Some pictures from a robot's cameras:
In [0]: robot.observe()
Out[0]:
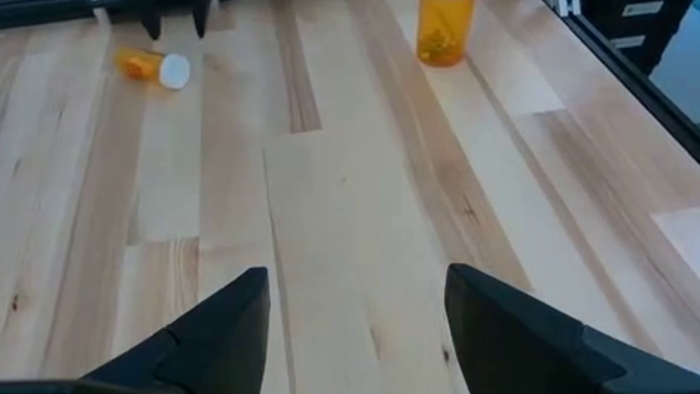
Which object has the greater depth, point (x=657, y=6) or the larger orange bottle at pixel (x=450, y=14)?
Point (x=657, y=6)

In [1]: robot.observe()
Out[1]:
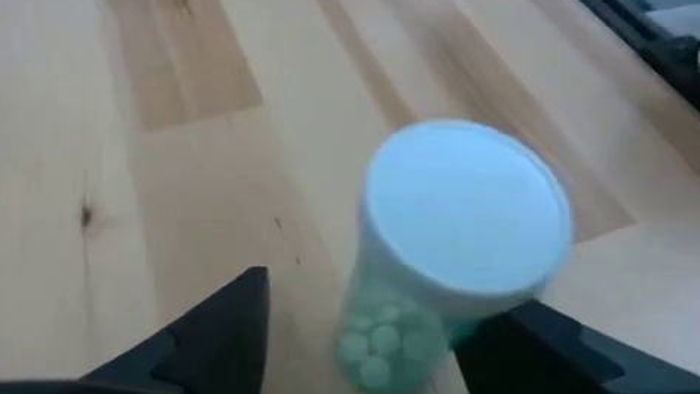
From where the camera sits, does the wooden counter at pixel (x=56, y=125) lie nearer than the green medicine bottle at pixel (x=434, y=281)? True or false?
False

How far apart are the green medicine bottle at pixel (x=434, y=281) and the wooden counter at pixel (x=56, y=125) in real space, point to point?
About 5.0 inches

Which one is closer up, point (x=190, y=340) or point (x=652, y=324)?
Point (x=190, y=340)

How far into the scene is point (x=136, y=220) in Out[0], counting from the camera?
About 11.4 inches

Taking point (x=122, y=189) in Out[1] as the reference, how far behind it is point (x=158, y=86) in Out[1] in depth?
About 0.9 inches

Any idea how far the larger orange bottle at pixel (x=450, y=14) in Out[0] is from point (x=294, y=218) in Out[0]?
About 7.8 inches

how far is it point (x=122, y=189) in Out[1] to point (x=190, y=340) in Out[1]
About 2.8 inches

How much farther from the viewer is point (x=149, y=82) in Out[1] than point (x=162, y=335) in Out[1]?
About 3.1 inches

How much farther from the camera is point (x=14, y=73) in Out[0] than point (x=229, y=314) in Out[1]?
12.5 inches

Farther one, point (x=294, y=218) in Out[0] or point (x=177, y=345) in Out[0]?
Point (x=294, y=218) in Out[0]

